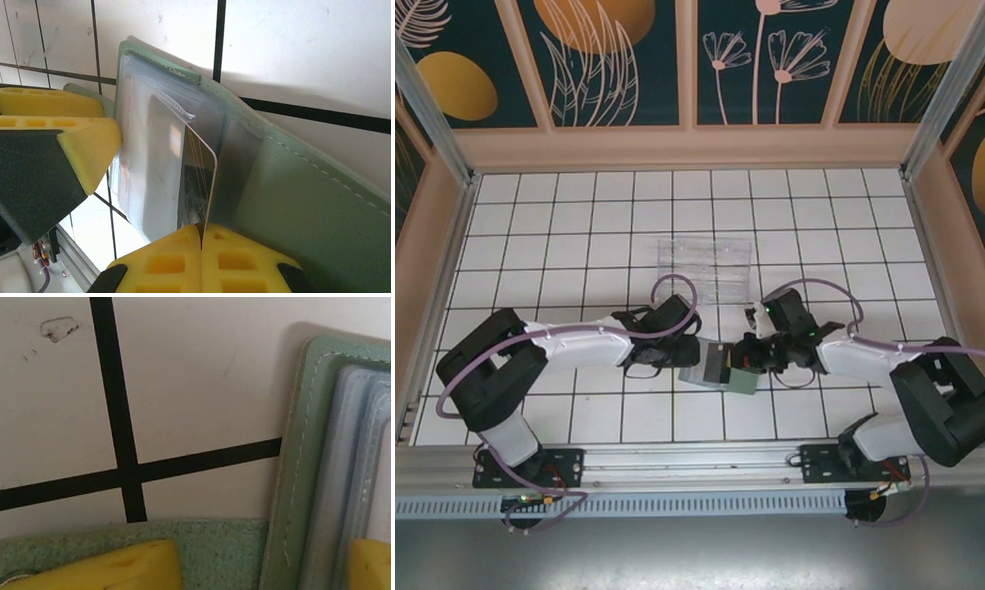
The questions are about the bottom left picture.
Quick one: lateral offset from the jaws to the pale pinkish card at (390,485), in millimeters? right by 27
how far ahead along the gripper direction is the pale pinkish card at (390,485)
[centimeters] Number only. 0.7
